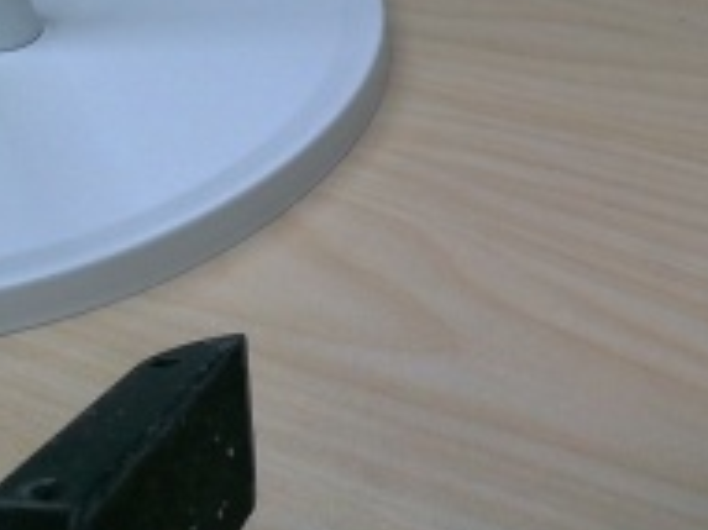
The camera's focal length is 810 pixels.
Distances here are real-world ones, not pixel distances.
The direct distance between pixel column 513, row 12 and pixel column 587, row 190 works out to 91 millimeters.
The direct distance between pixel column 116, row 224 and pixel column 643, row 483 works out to 124 millimeters.
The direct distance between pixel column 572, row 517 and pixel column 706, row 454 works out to 29 millimeters.
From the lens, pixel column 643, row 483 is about 139 millimeters away.
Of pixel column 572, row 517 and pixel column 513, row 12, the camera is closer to pixel column 572, row 517.
